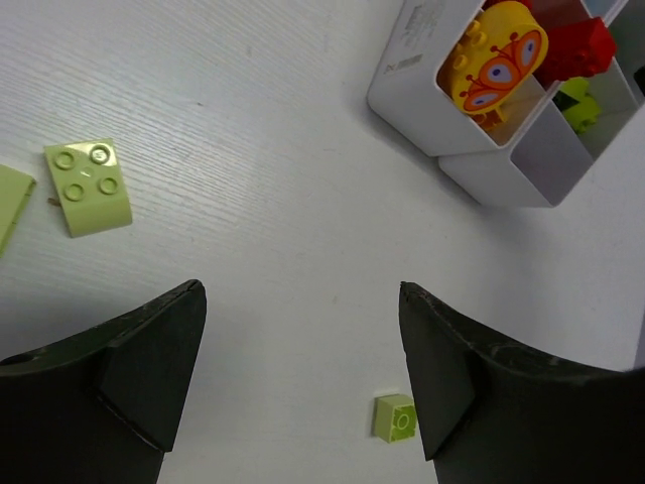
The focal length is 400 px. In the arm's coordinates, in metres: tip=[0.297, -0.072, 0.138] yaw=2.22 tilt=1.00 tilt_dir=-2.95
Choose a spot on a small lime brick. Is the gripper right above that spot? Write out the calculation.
Small lime brick: at (395, 422)
Going straight down, the gripper lands at: (196, 267)
Offset right in the image ≈ 0.161 m
Offset up in the image ≈ -0.137 m
Image right, in the arm's axes = (cos(yaw), sin(yaw)) = (cos(2.22), sin(2.22)) = (-0.605, 0.797)
Image up, in the arm's axes = (-sin(yaw), cos(yaw)) = (-0.797, -0.605)
Move = offset right · image right + offset up · image up = 0.161 · (-0.605, 0.797) + (-0.137) · (-0.797, -0.605) = (0.012, 0.211) m
Target = tip + move = (0.297, -0.072) + (0.012, 0.211) = (0.309, 0.139) m
Length of the move = √(0.012² + 0.211²) = 0.211 m
Lined up (within 0.02 m)? 0.211 ≥ 0.02, so no
